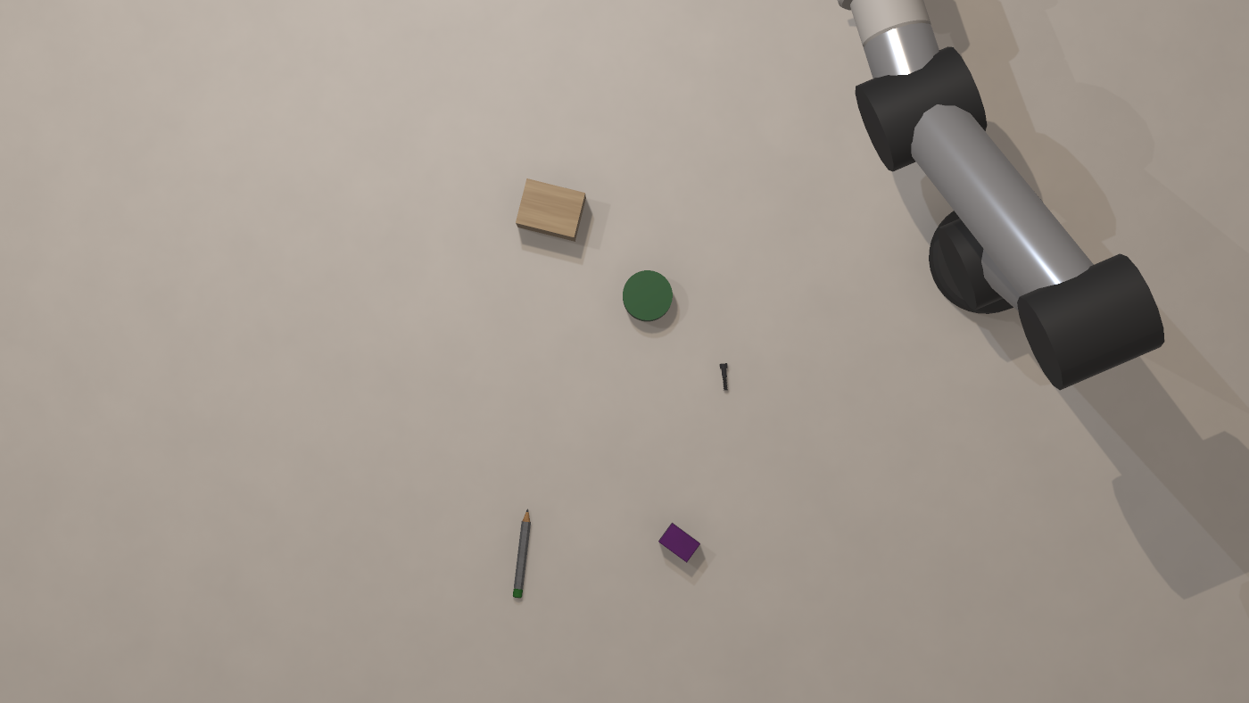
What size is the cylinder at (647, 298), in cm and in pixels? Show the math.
True size ≈ 4.9 cm
Edges: (647, 270), (647, 321)
Size in the image = 321 − 270 = 51 px
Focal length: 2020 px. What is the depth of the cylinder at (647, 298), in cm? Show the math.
Distance = focal length × true size ÷ size in the image = 2020 × 4.9 ÷ 51 = 194.1 cm
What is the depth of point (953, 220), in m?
1.957
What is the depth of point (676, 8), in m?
2.001
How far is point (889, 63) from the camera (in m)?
1.816
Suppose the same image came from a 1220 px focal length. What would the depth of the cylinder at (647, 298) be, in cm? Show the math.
Distance = focal length × true size ÷ size in the image = 1220 × 4.9 ÷ 51 = 117.2 cm
